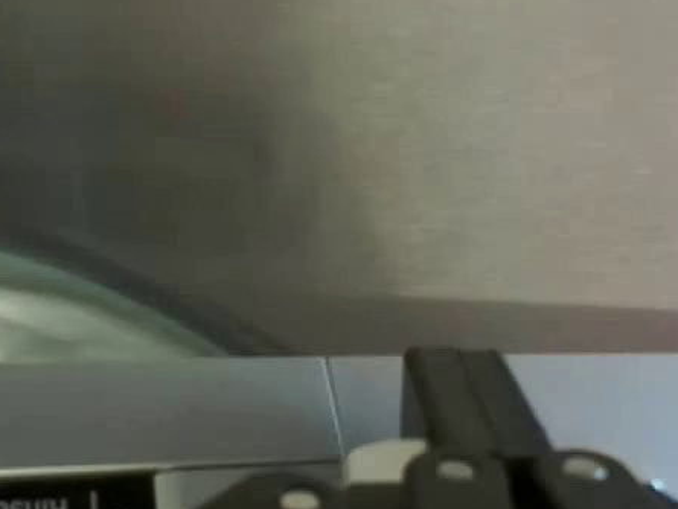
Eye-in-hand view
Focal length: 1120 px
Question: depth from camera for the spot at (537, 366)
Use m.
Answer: 0.20 m, roughly.

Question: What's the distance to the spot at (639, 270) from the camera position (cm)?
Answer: The depth is 24 cm.

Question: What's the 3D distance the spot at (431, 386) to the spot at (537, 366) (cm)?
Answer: About 5 cm.

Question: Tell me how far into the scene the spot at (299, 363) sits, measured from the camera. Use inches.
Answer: Approximately 7 in.

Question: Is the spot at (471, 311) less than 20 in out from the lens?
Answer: yes

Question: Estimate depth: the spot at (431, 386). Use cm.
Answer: It's about 15 cm away.

